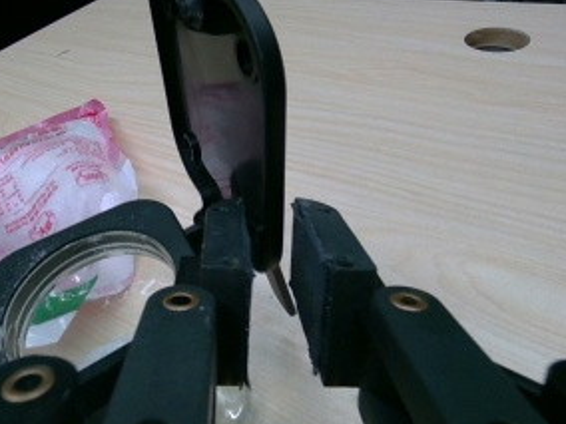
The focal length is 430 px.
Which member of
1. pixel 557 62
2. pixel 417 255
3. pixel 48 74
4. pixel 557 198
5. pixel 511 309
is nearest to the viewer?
pixel 511 309

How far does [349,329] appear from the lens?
8.0 cm

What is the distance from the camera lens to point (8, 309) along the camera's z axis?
0.12 metres

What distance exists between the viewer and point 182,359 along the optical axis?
5.7cm

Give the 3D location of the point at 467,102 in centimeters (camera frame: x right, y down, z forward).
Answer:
(13.2, -8.0, 33.2)

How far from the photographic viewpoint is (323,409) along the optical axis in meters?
0.18

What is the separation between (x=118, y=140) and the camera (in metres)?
0.34

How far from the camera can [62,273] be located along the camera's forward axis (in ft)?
0.50

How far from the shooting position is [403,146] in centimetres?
30.1

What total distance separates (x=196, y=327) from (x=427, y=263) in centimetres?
18.8

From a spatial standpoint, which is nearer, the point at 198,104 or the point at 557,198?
the point at 198,104

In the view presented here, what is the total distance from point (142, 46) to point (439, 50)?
30.7cm

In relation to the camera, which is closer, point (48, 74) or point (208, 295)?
point (208, 295)

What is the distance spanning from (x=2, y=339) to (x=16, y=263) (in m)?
0.04

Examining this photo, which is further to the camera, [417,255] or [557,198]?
[557,198]

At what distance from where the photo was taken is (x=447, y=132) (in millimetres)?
308

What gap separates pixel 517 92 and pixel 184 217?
0.26 meters

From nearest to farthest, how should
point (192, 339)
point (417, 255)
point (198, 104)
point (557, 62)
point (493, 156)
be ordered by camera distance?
point (192, 339) → point (198, 104) → point (417, 255) → point (493, 156) → point (557, 62)

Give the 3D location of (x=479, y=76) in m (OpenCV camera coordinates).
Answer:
(0.151, -0.106, 0.355)

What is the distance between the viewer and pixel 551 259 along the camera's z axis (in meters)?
0.23

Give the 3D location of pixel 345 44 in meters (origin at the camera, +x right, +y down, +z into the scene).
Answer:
(0.058, -0.159, 0.418)

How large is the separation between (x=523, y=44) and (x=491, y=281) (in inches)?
10.94

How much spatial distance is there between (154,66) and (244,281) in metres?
0.41
